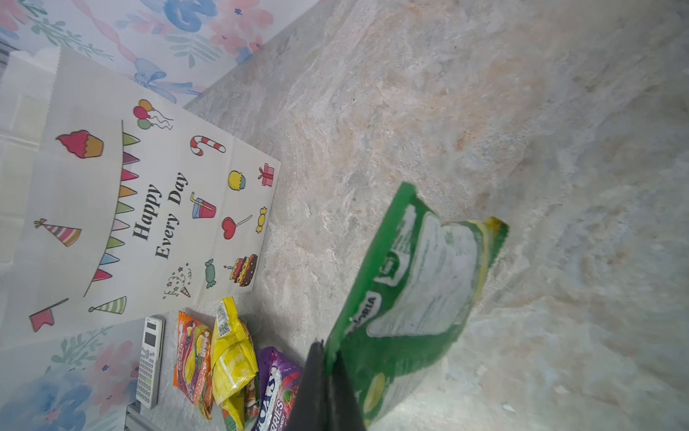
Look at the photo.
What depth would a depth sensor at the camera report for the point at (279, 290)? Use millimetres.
375 millimetres
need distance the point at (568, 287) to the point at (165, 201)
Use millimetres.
378 millimetres
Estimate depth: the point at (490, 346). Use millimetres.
235 millimetres
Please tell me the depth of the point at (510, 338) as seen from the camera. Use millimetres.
229 millimetres
